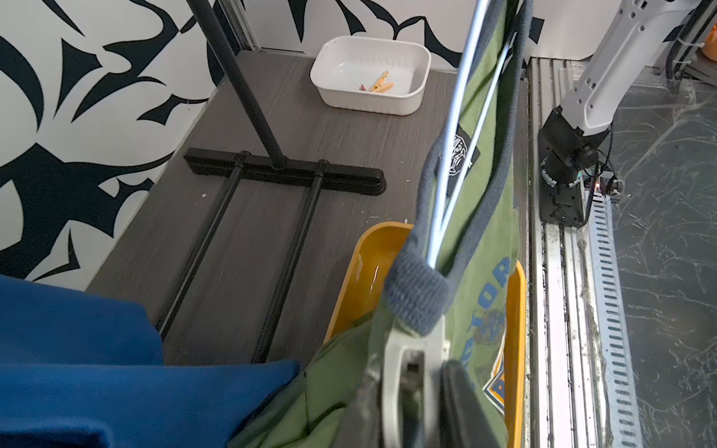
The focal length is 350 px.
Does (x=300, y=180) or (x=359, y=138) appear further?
(x=359, y=138)

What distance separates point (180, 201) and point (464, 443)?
0.731 meters

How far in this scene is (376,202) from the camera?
638 millimetres

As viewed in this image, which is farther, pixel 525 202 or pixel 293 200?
pixel 293 200

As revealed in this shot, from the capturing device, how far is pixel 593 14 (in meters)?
0.628

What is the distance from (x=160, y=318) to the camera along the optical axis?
1.954 ft

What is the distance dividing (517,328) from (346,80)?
60.8 cm

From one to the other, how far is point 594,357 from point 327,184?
49.5cm

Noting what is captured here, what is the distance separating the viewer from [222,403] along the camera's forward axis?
0.377m

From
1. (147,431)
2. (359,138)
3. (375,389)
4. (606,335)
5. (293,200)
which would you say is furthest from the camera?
(359,138)

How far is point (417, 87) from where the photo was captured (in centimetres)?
73.3

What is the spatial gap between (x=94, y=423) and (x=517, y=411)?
383 millimetres

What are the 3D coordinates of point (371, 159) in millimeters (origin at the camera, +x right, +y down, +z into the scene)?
(31, -123, 684)

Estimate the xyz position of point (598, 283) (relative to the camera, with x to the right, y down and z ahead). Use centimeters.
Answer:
(37.6, 8.6, 50.7)

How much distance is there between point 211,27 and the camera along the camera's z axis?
42.8 cm

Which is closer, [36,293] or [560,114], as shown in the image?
[36,293]

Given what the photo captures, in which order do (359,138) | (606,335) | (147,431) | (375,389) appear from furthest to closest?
1. (359,138)
2. (606,335)
3. (147,431)
4. (375,389)

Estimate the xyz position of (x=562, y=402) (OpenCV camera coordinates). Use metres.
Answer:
(0.275, 0.221, 0.456)

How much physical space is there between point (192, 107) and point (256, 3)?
0.276 metres

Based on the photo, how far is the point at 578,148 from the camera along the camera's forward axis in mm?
483

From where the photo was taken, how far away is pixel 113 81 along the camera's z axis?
637mm

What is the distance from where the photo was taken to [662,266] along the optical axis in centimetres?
50.0

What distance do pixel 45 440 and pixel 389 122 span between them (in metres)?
0.637
